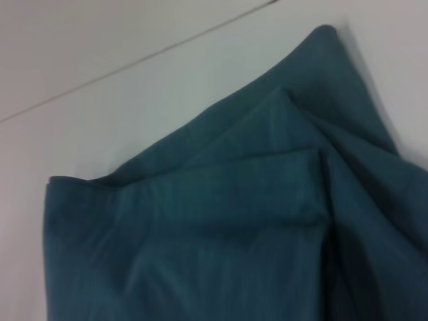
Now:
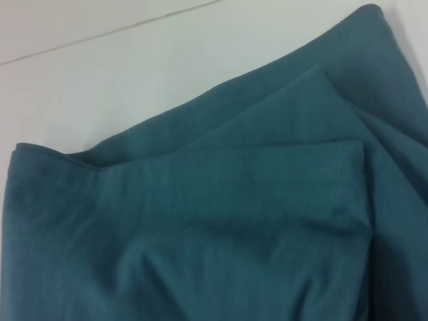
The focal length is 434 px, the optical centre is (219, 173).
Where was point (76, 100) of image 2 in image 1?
[98, 131]
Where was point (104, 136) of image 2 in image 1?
[123, 160]
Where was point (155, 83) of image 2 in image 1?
[159, 110]
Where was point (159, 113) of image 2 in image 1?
[164, 136]
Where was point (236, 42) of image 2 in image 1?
[221, 68]
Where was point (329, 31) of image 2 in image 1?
[294, 51]
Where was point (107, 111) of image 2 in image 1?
[123, 138]
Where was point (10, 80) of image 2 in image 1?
[44, 119]
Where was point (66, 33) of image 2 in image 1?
[85, 73]
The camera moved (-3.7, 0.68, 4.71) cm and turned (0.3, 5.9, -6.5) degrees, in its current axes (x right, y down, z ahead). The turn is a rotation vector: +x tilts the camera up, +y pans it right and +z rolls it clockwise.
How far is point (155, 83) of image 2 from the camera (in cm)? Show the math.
Match in image 1: (159, 110)
Lens distortion: small
Without the rotation = (159, 110) rotated by (-0.3, -5.9, 6.5) degrees = (120, 102)
Disparity in x = 120 - 155 = -35 px
Pixels from centre = 120 - 219 = -99 px
Depth = (focal length * move right - pixels from centre * move ahead) / disparity = (434 * (-3.7) - (-99) * 4.71) / (-35) = (-1605.8 - (-466.29)) / (-35) = -1139.51 / (-35) = 32.6 cm
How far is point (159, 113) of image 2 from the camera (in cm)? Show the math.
Match in image 1: (164, 136)
Lens distortion: small
Without the rotation = (164, 136) rotated by (-0.3, -5.9, 6.5) degrees = (122, 129)
Disparity in x = 122 - 159 = -37 px
Pixels from centre = 122 - 219 = -97 px
Depth = (focal length * move right - pixels from centre * move ahead) / disparity = (434 * (-3.7) - (-97) * 4.71) / (-37) = (-1605.8 - (-456.87)) / (-37) = -1148.93 / (-37) = 31.1 cm
